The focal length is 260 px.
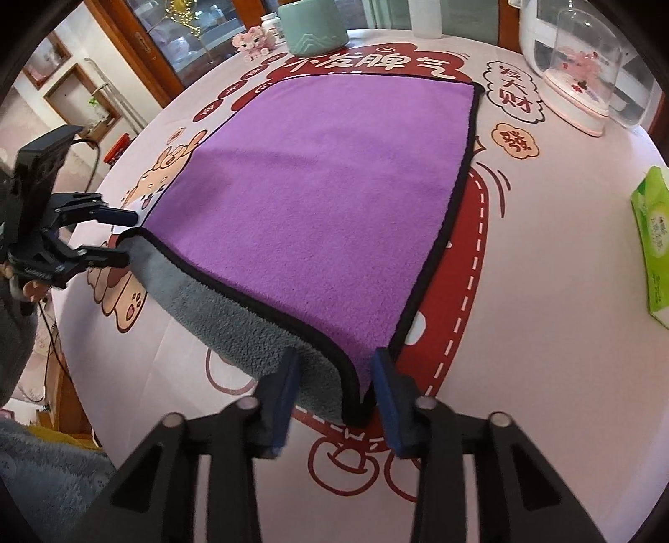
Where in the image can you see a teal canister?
(311, 25)

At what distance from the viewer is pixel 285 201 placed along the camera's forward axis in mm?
181

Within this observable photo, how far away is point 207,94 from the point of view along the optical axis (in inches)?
14.17

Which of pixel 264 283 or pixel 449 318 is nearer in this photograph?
pixel 449 318

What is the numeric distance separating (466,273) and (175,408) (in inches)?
8.65

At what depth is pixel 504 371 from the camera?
4.45 inches

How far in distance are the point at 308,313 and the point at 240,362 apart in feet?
0.164

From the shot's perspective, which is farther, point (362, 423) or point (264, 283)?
point (264, 283)

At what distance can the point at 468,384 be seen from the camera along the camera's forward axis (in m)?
0.116

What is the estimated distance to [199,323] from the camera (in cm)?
15.2

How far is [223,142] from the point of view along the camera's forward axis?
23.8 cm

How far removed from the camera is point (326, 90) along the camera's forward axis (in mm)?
237

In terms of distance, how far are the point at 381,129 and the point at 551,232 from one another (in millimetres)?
161

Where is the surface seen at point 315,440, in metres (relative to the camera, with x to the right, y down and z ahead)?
(-0.011, 0.085, 0.124)

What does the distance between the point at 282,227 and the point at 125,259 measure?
155 millimetres

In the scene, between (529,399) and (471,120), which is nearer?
(529,399)

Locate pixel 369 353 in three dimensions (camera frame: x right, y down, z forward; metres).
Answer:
(0.018, 0.035, 0.131)

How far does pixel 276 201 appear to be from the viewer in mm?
183
